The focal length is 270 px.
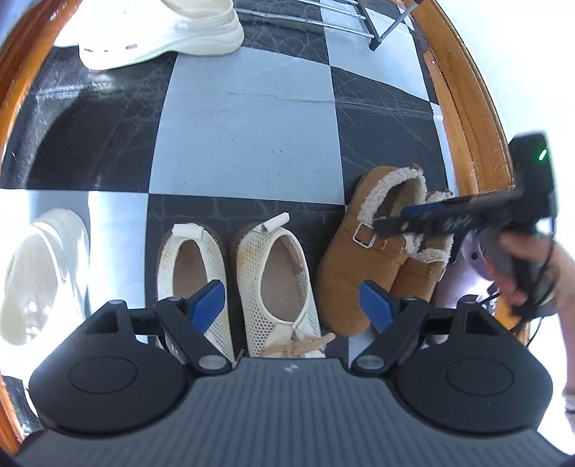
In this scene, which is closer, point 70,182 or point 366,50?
point 70,182

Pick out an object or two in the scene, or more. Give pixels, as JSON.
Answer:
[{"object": "tan fleece-lined slippers", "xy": [374, 248]}, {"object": "white mesh shoes", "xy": [250, 286]}]

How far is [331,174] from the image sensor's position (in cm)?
38.0

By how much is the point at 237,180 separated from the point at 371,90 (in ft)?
1.068

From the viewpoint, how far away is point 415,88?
1.697 ft

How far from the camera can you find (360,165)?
0.405 metres

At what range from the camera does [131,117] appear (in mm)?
287

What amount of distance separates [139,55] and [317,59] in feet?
1.006

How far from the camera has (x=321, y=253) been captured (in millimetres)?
353

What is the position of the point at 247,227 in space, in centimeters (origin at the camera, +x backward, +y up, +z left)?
(-30.8, 0.1, 5.0)

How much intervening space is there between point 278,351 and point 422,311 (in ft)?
0.610

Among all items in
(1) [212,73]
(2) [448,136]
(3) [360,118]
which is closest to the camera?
(1) [212,73]

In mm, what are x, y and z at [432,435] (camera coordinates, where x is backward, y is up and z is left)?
(-35, -40, -27)

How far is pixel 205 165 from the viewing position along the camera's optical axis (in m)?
0.315

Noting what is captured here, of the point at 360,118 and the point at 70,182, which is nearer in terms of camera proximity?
the point at 70,182

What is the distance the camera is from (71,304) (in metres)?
0.199

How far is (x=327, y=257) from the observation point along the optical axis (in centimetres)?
31.9

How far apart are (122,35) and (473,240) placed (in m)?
0.636
